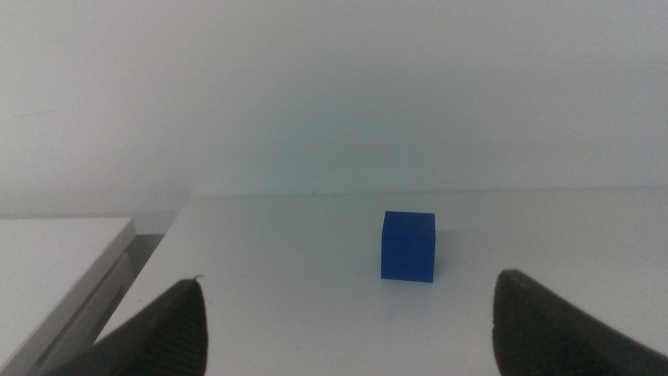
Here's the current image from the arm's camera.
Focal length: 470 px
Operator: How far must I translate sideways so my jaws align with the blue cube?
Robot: Right by 2.7 inches
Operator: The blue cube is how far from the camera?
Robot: Approx. 18.0 inches
